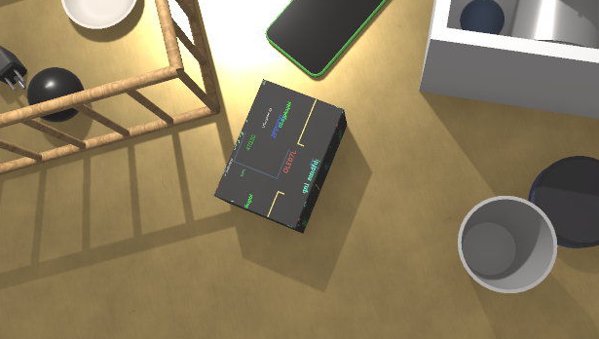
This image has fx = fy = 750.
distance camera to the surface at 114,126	723 mm
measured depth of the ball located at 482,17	712 mm
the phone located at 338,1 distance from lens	768 mm
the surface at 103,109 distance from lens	786 mm
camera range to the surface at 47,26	807 mm
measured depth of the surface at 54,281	766 mm
